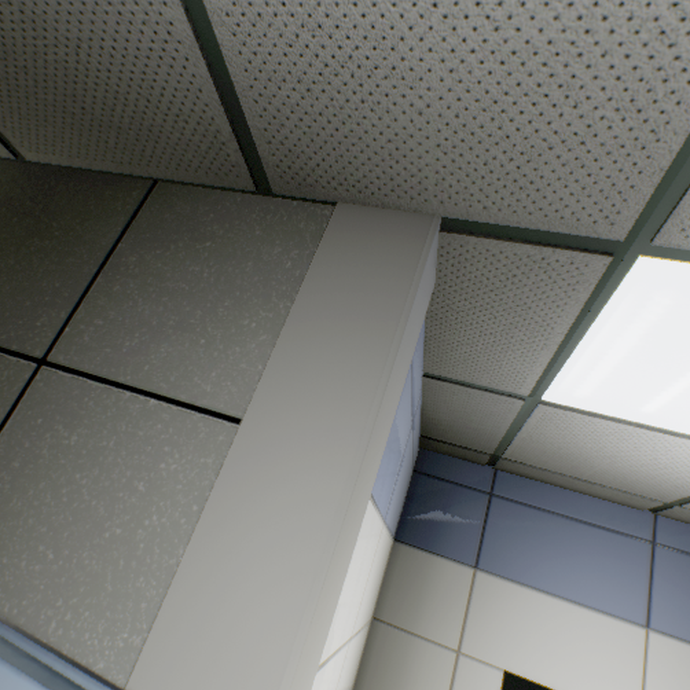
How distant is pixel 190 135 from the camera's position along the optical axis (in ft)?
4.13

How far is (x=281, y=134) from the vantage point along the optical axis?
115 centimetres

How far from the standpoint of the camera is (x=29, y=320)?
4.24ft

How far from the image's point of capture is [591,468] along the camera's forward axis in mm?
2469

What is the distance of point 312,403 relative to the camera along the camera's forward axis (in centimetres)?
100

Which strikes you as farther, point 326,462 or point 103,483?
point 103,483

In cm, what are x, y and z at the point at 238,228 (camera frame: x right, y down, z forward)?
(-32, -34, 135)

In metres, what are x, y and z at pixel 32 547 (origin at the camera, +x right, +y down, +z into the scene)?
(-0.72, 0.47, 0.96)

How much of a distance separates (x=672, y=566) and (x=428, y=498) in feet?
4.97

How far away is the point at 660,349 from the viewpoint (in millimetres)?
1401

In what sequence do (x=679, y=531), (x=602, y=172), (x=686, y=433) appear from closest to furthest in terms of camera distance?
(x=602, y=172)
(x=686, y=433)
(x=679, y=531)

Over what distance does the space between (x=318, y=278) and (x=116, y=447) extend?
2.17 feet

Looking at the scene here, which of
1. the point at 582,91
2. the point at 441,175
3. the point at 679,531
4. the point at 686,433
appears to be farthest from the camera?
the point at 679,531

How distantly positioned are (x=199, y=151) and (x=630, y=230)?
115cm

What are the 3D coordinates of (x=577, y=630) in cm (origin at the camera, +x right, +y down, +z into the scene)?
(141, 173, 257)

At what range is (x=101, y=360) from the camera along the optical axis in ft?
3.89

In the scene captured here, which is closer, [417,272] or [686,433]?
[417,272]

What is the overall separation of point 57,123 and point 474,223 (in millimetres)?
1304

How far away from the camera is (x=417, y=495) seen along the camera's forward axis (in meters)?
3.08

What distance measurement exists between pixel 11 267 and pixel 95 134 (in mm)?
502

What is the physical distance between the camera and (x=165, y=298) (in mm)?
1257

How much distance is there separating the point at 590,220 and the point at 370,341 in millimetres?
593
